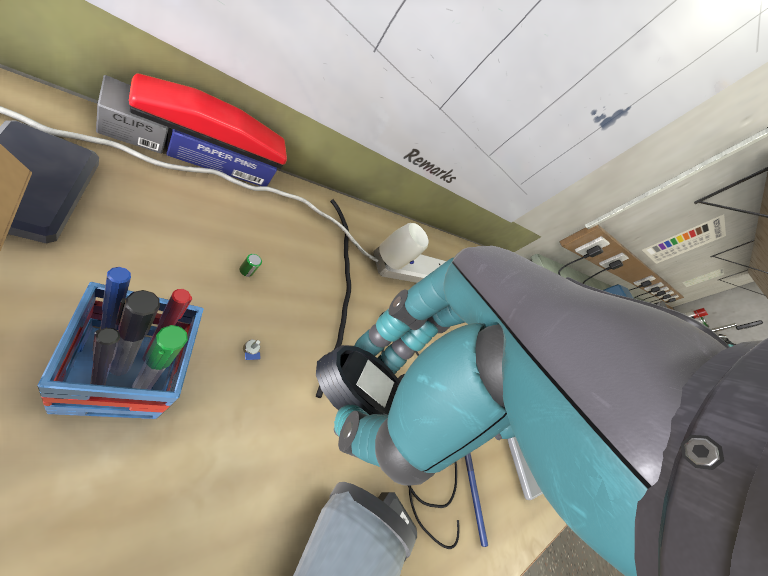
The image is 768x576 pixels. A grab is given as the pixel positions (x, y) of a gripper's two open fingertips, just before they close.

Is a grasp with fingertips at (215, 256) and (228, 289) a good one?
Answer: No

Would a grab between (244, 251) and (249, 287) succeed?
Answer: Yes

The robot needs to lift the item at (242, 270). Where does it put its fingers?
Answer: [[233, 259], [262, 278]]

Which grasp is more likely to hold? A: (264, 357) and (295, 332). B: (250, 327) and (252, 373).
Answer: B

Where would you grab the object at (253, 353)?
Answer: [[233, 350], [268, 349]]

